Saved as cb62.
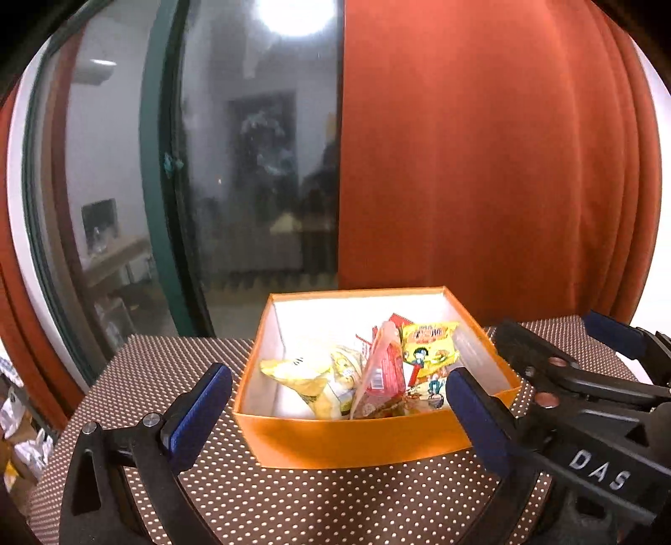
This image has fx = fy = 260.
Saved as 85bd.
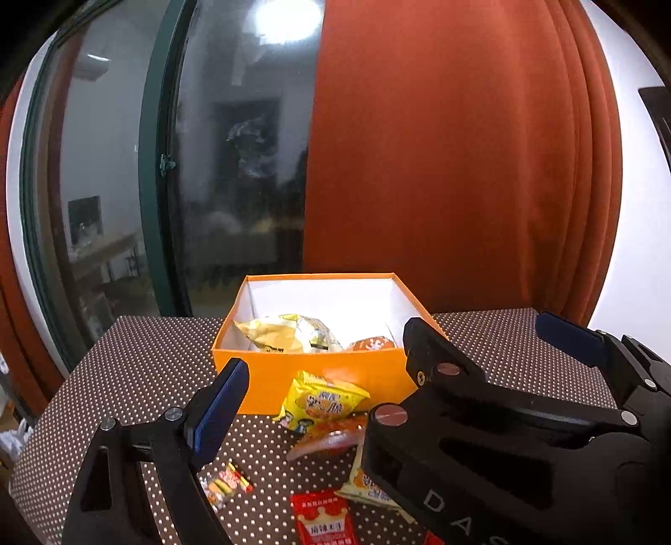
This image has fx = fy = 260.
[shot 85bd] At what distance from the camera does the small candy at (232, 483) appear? Estimated at 7.1 in.
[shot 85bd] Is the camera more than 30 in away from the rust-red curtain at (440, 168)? Nope
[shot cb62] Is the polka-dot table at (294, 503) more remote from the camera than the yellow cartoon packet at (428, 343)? Nope
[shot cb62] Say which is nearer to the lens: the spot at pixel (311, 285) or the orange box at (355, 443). The orange box at (355, 443) is closer.
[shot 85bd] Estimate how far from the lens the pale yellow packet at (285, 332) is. It's about 11.4 in away.
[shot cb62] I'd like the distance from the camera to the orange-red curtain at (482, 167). Roughly 12.5 in from the viewpoint.
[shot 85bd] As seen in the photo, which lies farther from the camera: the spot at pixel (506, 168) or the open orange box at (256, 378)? I think the spot at pixel (506, 168).
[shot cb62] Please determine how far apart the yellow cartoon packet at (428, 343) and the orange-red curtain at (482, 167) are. My estimate is 11.1 in.
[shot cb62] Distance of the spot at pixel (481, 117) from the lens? Its depth is about 10.9 in.
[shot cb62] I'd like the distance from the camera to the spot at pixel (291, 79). That's 13.5 in.
